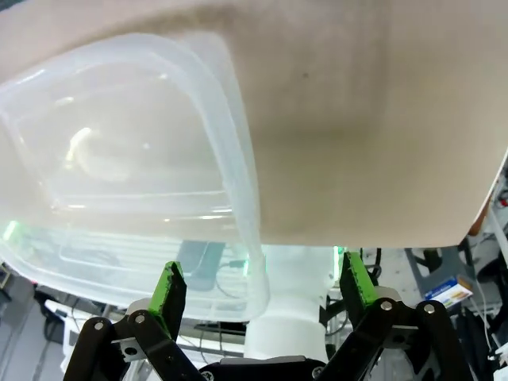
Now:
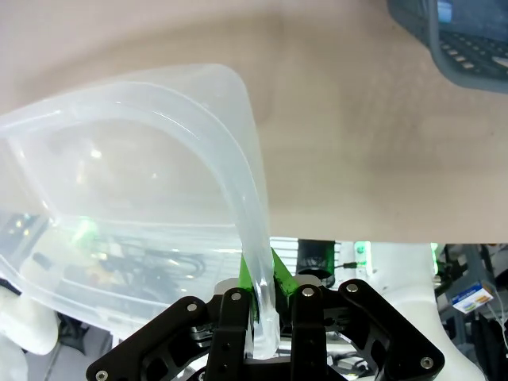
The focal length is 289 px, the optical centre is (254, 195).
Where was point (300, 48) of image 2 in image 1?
[33, 40]
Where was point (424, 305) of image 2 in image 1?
[294, 322]
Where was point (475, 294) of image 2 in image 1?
[450, 290]
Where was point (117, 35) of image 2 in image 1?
out of view
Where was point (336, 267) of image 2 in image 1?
[221, 265]
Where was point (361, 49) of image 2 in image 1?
[74, 18]
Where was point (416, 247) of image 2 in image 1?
[302, 246]
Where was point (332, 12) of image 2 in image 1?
out of view
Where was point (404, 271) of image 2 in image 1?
[279, 276]
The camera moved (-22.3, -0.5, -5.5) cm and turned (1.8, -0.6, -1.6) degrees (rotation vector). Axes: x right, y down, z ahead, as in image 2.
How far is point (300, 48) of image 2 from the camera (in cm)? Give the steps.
Match in image 1: (33, 40)
Lens distortion: too large to triangulate
Estimated depth ≈ 22.8 cm
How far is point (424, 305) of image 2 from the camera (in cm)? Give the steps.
Match in image 1: (294, 322)
Lens distortion: too large to triangulate
Estimated depth ≈ 38.5 cm
